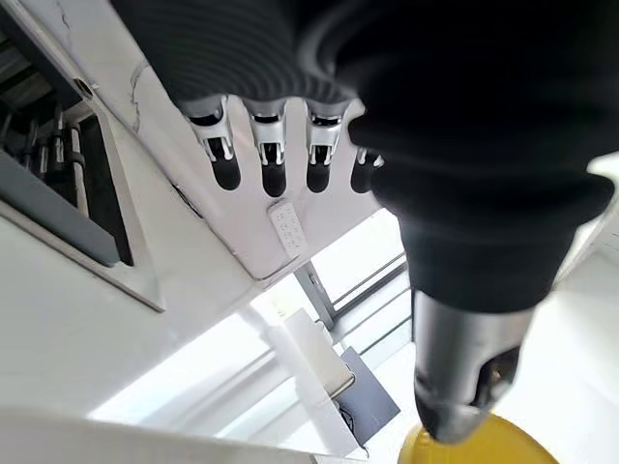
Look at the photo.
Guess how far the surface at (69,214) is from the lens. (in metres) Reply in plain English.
The surface at (69,214) sits about 0.138 metres away.
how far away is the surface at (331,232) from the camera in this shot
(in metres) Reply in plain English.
Estimated at 1.008 metres.
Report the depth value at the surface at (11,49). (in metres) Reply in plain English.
Depth: 0.305 metres.
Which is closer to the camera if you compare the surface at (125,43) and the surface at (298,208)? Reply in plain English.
Closer: the surface at (125,43)
